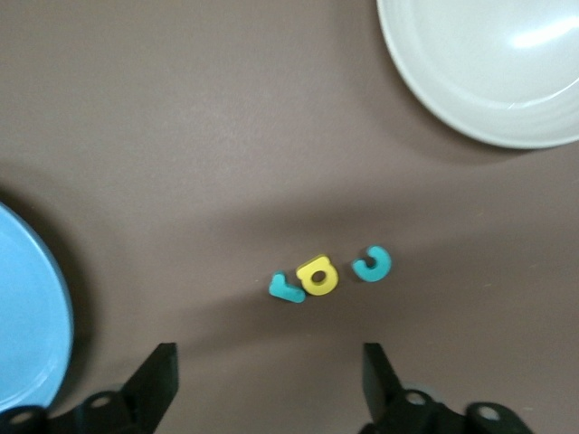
Work out how far the spot at 526,407 is from the camera's viewpoint.
Answer:
Roughly 10.6 in from the viewpoint.
What is the distance between the camera and the spot at 347,181?
Answer:
Roughly 9.6 in from the viewpoint.
What's the depth of the spot at 5,187 in this frame?
Answer:
Estimated at 9.3 in.
Judge whether the spot at 431,157 lies more than 5.1 in away from the camera.
Answer:
Yes.
What's the z-distance of the spot at 467,120 from the camera?
Answer:
I'd estimate 8.8 in.
